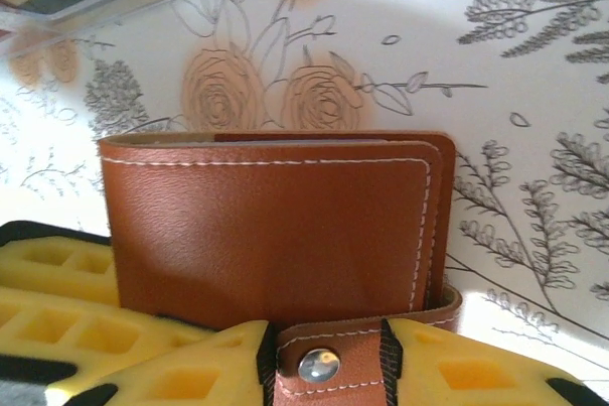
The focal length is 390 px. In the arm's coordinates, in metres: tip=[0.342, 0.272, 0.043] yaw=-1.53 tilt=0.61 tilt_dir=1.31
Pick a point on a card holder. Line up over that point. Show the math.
Card holder: pixel (287, 229)
Going straight down, the gripper lands at: (330, 337)
Gap right in the picture ≈ -0.006 m
Gap up in the picture ≈ 0.029 m
Picture right, in the arm's axes = (cos(yaw), sin(yaw)) = (cos(-1.53), sin(-1.53)) = (0.041, -0.999)
Picture up, in the arm's axes = (-sin(yaw), cos(yaw)) = (0.999, 0.041)
Move = gap right · picture right + gap up · picture up = -0.006 · (0.041, -0.999) + 0.029 · (0.999, 0.041) = (0.029, 0.007) m
New position = tip + move = (0.342, 0.272) + (0.029, 0.007) = (0.371, 0.279) m
Distance to move = √(0.029² + 0.007²) = 0.030 m
Lined up before moving (within 0.02 m)? 0.030 ≥ 0.02, so no
